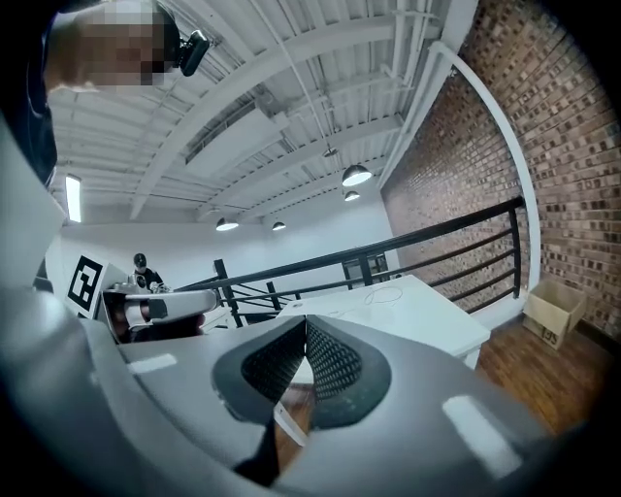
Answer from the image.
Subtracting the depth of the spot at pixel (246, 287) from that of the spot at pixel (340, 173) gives 0.6 metres.
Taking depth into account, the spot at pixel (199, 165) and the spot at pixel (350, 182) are 2.4 metres apart.
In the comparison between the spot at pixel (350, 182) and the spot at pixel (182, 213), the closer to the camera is the spot at pixel (350, 182).
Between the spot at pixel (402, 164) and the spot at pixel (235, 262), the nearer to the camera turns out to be the spot at pixel (402, 164).
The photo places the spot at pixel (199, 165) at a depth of 1.7 metres.
